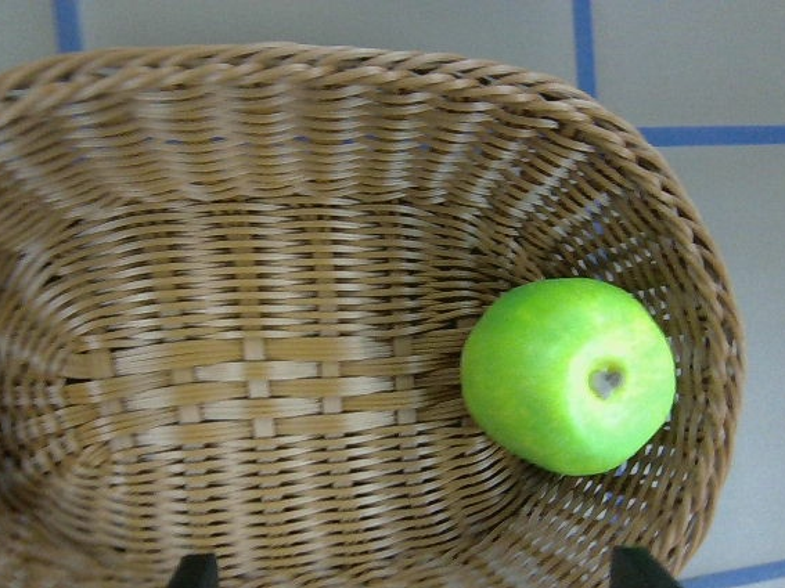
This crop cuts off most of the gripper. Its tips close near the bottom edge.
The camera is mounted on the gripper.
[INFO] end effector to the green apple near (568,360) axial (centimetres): 8.5
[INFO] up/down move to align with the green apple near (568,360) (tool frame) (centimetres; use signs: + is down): -3.9
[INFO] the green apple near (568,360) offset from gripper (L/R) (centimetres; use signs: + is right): 6.4
